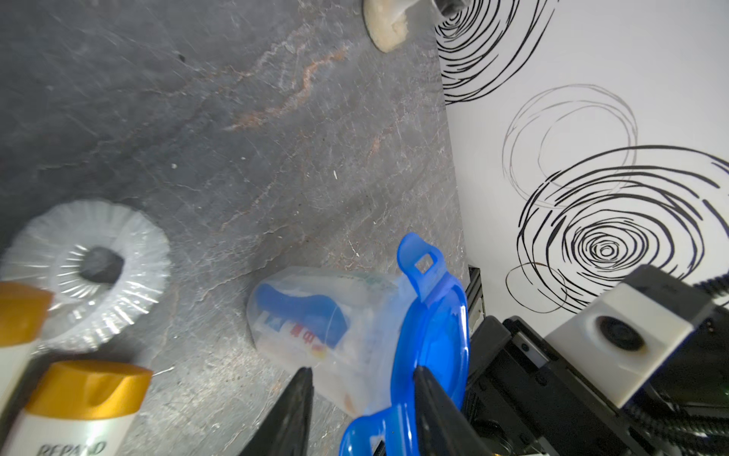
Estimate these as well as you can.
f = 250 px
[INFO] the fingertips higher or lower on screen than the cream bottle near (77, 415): Higher.
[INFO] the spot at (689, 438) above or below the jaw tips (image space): Below.
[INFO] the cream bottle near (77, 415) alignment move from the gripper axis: Left 14 centimeters, down 4 centimeters.
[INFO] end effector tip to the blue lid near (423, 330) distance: 3 centimeters.
